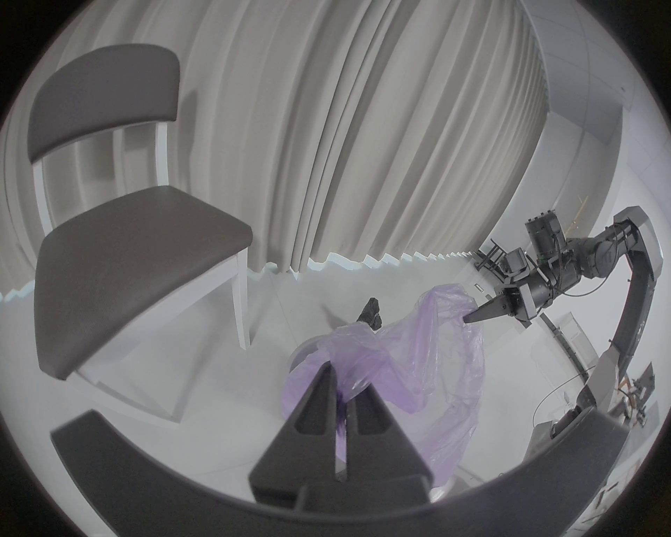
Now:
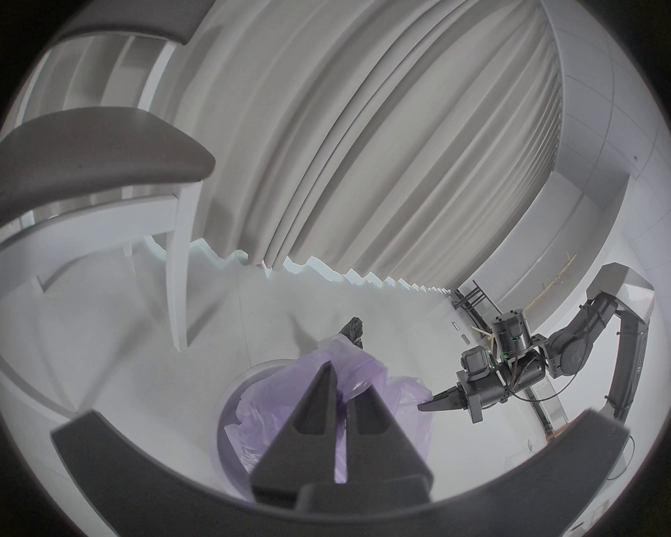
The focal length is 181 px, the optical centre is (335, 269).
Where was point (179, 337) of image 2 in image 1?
[245, 339]
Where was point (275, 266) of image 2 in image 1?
[301, 269]
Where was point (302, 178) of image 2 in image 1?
[305, 196]
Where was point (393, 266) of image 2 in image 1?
[405, 243]
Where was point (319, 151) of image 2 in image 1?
[312, 171]
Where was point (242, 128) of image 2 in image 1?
[246, 170]
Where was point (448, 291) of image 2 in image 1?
[468, 253]
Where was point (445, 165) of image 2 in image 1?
[430, 143]
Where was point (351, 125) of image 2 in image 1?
[332, 142]
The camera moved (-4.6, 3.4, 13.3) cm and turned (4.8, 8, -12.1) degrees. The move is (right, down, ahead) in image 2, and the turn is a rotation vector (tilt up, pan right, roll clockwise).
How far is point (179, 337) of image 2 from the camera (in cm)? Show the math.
Same point in image 1: (245, 339)
Lens distortion: too large to triangulate
Depth ≈ 30.3 cm
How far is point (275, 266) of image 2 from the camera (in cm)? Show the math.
Same point in image 1: (301, 269)
Lens distortion: small
Without the rotation = (301, 269) rotated by (-4.8, -8, 12.1) degrees = (273, 274)
Parallax in y = 274 − 266 = 8 px, too small to triangulate
Depth ≈ 71.2 cm
